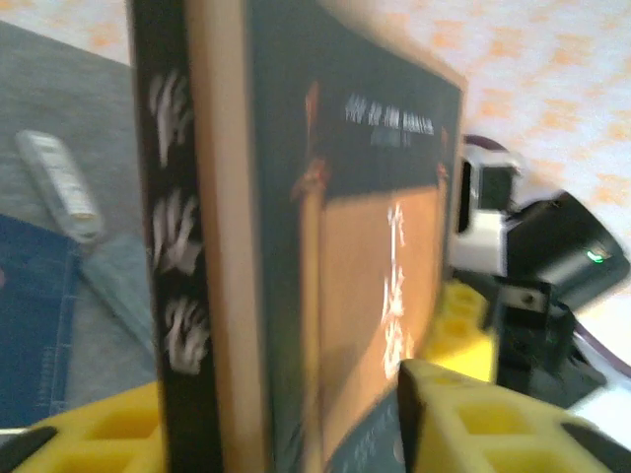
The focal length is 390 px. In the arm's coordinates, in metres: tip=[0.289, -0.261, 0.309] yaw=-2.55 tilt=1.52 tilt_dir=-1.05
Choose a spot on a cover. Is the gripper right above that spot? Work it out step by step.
Cover: pixel (375, 246)
Going straight down, the gripper lands at: (315, 380)
Gap right in the image ≈ -0.011 m, after correcting for the viewing angle (in raw pixels, the point is right of the landing spot)
Gap up in the image ≈ 0.018 m
Image right, in the arm's axes = (cos(yaw), sin(yaw)) = (cos(-2.55), sin(-2.55)) = (-0.830, -0.558)
Image up, in the arm's axes = (-sin(yaw), cos(yaw)) = (0.558, -0.830)
Move = gap right · image right + gap up · image up = -0.011 · (-0.830, -0.558) + 0.018 · (0.558, -0.830) = (0.019, -0.009) m
Goal = tip + move = (0.289, -0.261) + (0.019, -0.009) = (0.308, -0.270) m
Distance to move = √(0.019² + (-0.009)²) = 0.021 m
Lined up (within 0.02 m)? 0.021 ≥ 0.02, so no
